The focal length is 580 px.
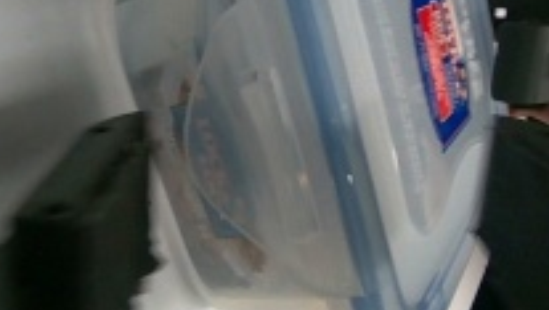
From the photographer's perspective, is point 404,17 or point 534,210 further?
point 404,17

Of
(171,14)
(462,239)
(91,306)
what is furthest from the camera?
(462,239)

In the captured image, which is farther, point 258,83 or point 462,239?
point 462,239

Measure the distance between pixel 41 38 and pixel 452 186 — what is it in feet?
0.276

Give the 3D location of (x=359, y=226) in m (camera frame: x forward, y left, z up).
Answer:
(0.089, -0.013, -0.011)

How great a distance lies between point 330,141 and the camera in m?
0.080

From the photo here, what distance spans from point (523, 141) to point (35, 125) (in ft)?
0.266

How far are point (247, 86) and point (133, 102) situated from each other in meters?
0.031

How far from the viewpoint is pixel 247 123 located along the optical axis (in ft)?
0.313

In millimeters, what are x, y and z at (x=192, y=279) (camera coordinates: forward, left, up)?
(132, 19, -28)

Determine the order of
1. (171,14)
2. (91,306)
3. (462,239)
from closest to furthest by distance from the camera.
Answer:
1. (91,306)
2. (171,14)
3. (462,239)

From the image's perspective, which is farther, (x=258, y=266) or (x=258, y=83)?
(x=258, y=266)

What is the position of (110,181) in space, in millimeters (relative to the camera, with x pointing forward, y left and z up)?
(77, 22, -4)

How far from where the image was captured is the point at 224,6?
0.084 m

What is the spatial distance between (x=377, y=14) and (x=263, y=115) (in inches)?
0.97

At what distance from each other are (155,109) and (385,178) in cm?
4.2

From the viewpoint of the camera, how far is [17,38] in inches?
3.95

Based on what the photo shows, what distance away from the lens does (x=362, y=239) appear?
91 mm

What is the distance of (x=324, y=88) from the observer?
79 millimetres

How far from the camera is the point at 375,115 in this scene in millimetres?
89

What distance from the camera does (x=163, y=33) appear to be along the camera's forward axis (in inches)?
3.91

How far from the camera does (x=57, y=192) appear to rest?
0.072 m

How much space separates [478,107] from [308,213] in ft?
0.244
